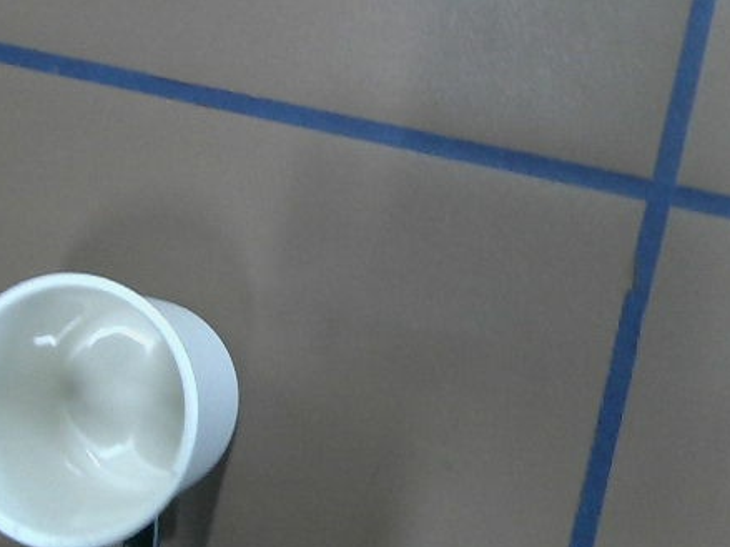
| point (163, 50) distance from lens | 0.344 metres |
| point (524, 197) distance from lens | 0.332 metres |
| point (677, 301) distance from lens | 0.327 metres |
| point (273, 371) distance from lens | 0.337 metres |
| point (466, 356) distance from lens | 0.331 metres |
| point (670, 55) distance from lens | 0.330 metres |
